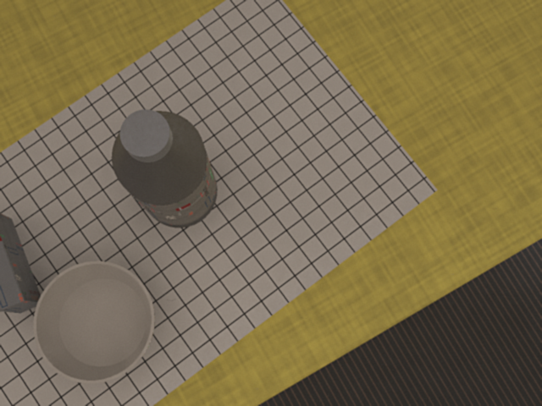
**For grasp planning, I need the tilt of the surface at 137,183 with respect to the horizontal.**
60 deg

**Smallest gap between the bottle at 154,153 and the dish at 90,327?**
1.8 inches

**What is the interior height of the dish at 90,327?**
1.1 inches

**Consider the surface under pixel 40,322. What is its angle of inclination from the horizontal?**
77 deg

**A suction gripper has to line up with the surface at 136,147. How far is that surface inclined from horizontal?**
0 deg

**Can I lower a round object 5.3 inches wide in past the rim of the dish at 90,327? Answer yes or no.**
no

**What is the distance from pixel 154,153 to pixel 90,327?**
7.8 inches

